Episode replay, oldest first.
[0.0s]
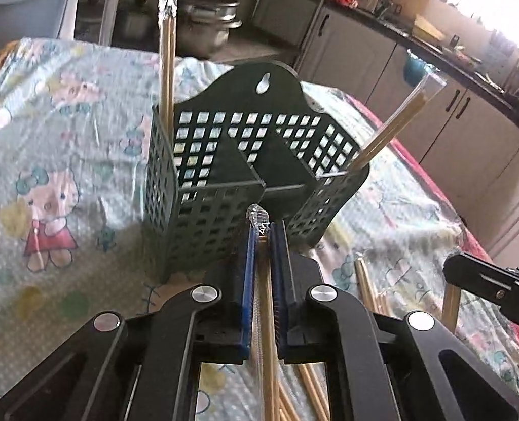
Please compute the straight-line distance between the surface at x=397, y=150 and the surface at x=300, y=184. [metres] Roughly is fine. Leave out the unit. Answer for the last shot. 0.43
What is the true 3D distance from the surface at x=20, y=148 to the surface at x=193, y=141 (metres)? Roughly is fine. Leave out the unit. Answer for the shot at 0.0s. 0.21
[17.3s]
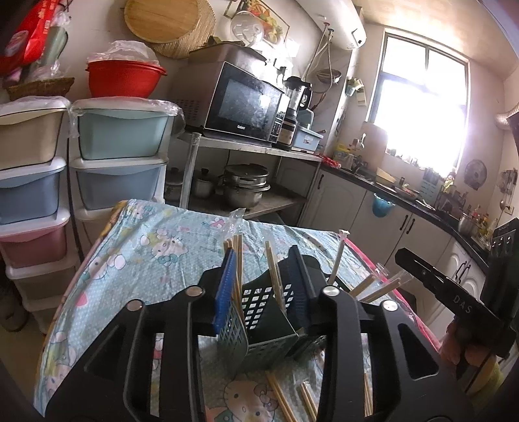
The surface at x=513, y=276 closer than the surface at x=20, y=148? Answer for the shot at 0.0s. Yes.
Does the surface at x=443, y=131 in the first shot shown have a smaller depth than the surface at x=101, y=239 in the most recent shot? No.
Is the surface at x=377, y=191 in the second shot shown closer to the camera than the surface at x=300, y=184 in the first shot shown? No.
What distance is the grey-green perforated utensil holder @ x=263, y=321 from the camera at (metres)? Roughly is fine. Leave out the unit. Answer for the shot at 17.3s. 0.25
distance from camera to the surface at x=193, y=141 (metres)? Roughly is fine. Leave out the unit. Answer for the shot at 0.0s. 0.24
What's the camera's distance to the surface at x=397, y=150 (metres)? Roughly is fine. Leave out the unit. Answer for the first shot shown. 0.58
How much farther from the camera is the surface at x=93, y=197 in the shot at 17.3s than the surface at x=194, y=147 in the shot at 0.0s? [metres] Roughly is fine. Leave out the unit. 0.20
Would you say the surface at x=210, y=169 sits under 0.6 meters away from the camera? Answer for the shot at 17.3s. No.
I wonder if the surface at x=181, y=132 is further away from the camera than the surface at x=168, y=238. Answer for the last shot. Yes.
